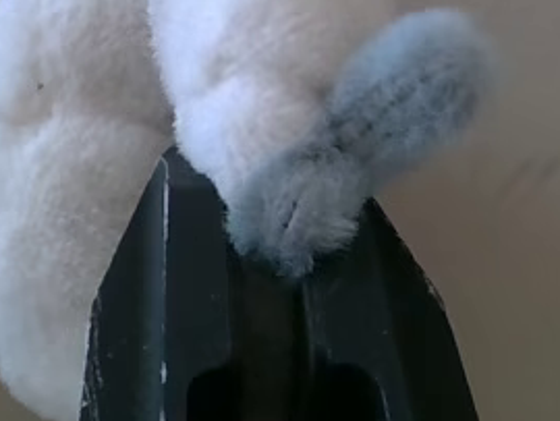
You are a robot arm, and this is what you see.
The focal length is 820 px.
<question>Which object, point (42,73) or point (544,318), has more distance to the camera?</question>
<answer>Point (544,318).</answer>
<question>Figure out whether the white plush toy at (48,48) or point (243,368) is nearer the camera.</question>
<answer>Point (243,368).</answer>
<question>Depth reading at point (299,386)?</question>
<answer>Roughly 9.0 cm.</answer>
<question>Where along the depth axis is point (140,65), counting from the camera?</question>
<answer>Roughly 11.4 cm.</answer>
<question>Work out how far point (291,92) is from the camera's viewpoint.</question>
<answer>Roughly 9.7 cm.</answer>
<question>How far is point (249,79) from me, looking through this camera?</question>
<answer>Roughly 9.9 cm.</answer>
